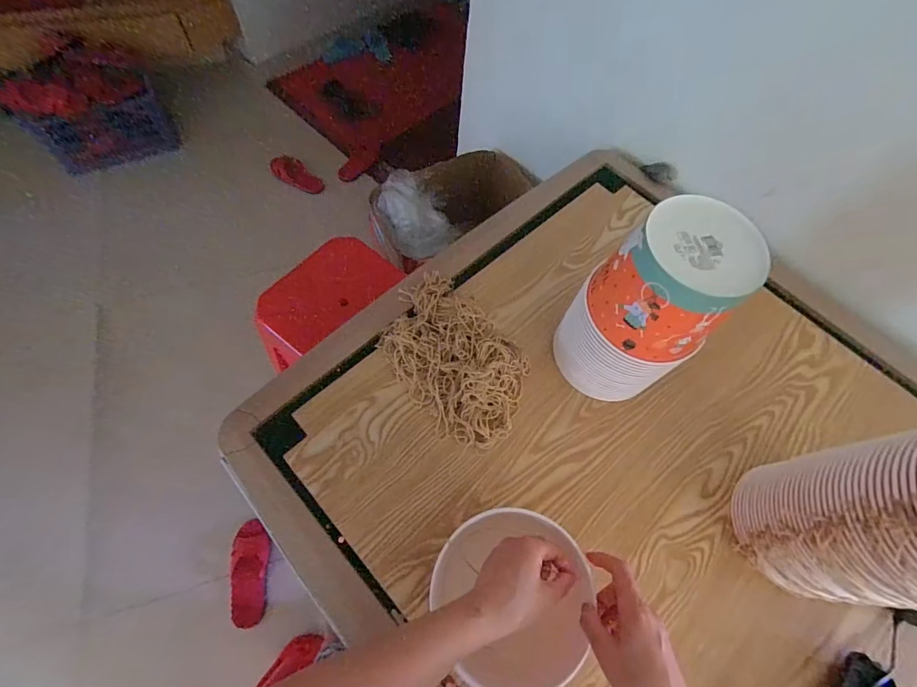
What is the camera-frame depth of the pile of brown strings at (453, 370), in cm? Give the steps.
Edges: (401, 294), (517, 410)
Real span across the line of sight ≈ 24.8 cm
Apparent span = √((517 − 401)² + (410 − 294)²) = 164 px
Focal length ≈ 430 px
Distance from the camera = focal length × real span / apparent span = 430 × 24.8 / 164 = 65.0 cm
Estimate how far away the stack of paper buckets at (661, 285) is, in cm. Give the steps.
Edges: (740, 212), (570, 386)
Real span across the line of sight ≈ 31.7 cm
Apparent span = √((740 − 570)² + (386 − 212)²) = 243 px
Distance from the camera = focal length × real span / apparent span = 430 × 31.7 / 243 = 56.1 cm
